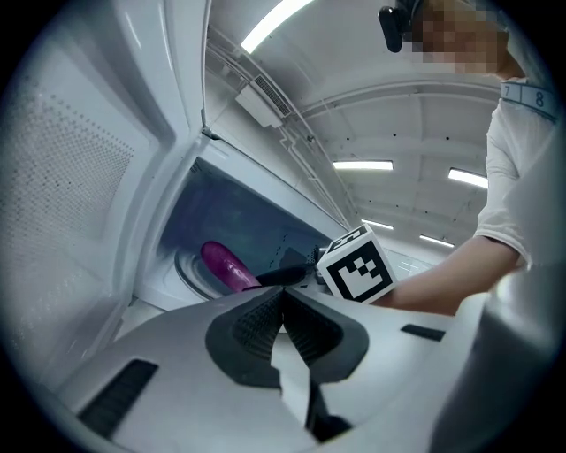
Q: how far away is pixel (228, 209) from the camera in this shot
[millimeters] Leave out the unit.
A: 391
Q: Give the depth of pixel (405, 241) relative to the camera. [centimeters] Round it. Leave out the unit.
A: 396
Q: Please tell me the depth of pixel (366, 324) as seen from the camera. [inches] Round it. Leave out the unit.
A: 2
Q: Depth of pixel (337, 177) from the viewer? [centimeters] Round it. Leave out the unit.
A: 372
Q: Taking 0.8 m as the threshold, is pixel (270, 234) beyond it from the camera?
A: no
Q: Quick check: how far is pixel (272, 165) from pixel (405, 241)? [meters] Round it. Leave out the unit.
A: 5.34
